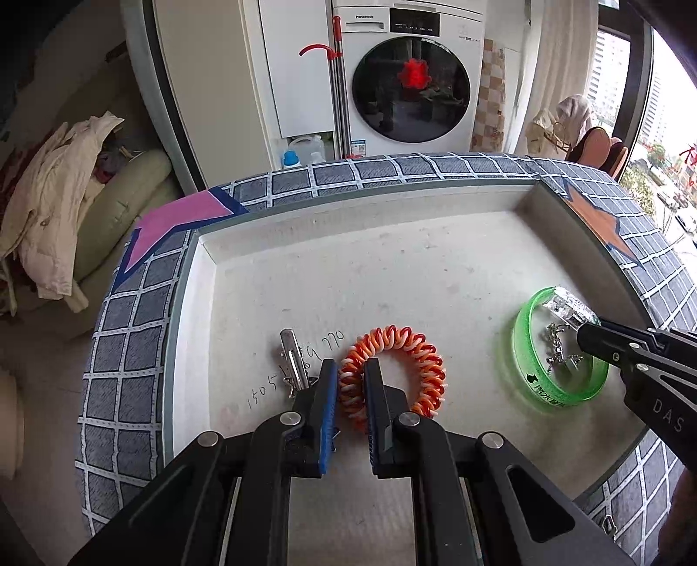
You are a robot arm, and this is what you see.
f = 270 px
Operator: How far away does the point at [513, 432] sit from the point where this was shot? Reply in plain English.
Robot: Estimated at 4.2 inches.
Operator: How far does the camera sit from the point at [335, 481]? Reply in plain English.
Robot: Somewhere near 4.0 inches.
Operator: Give me the depth of the point at [300, 443]. Reply in plain English.
Robot: I'd estimate 2.8 inches.
Operator: Report the depth value at the point at [516, 246]. Reply in plain English.
Robot: I'd say 7.2 inches.
